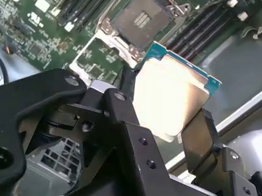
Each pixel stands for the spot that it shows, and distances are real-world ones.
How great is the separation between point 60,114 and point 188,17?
0.838 feet

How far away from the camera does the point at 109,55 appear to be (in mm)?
344

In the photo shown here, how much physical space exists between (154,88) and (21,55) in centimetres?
26.9

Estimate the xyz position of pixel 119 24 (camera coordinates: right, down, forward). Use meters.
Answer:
(-0.014, -0.088, 0.321)

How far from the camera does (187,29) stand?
12.53 inches

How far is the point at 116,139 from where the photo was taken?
0.09 metres

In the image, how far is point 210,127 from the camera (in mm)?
136

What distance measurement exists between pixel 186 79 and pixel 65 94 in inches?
2.67

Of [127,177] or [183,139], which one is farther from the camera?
[183,139]

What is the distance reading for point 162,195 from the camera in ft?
0.23

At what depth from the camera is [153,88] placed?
139mm

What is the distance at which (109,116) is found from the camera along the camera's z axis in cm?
10.0

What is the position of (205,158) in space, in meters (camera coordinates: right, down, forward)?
(0.037, 0.030, 0.124)

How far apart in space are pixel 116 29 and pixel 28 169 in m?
0.21

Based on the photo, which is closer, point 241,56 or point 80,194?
point 80,194

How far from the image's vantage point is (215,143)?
0.410 feet

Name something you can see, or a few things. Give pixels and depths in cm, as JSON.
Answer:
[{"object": "cpu", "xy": [168, 96], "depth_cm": 14.1}]

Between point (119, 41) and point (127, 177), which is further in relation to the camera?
point (119, 41)
